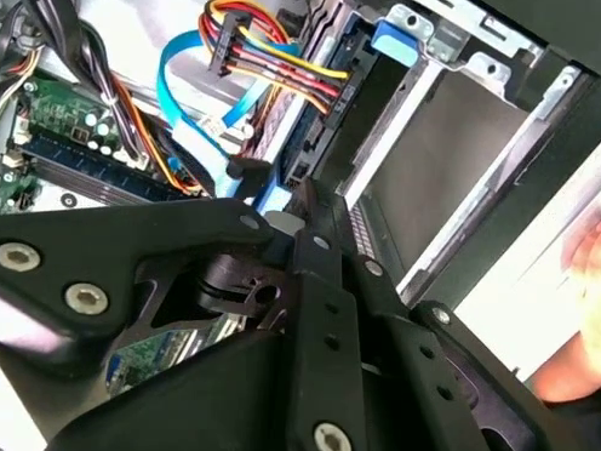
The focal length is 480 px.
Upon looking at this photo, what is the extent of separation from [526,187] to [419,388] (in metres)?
0.13

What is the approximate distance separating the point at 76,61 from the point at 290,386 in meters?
0.23

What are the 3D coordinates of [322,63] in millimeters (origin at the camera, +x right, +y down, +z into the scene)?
(9, -63, 188)

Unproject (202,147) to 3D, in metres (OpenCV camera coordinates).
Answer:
(-0.031, -0.025, 0.152)

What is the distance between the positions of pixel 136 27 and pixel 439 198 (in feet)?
0.73

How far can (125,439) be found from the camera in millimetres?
58

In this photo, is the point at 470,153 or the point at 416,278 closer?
the point at 416,278

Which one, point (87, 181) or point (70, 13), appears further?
point (87, 181)

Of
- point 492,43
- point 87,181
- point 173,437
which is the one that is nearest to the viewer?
point 173,437

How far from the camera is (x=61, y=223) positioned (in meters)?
0.08

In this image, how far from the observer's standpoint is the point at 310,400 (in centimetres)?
6.8

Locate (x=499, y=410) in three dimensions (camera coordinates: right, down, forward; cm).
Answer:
(4.2, 3.9, 10.1)

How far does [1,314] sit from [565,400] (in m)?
0.61

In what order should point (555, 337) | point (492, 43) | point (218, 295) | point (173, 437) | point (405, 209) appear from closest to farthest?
point (173, 437) < point (218, 295) < point (492, 43) < point (405, 209) < point (555, 337)

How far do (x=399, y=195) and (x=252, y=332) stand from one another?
0.779 feet

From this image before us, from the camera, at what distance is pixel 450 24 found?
0.17m

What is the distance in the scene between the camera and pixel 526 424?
95 millimetres

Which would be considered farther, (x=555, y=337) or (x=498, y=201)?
(x=555, y=337)

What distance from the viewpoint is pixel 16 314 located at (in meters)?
0.06

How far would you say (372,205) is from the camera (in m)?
0.34

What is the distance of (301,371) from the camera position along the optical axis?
0.238 feet

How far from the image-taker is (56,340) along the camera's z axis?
0.206 ft
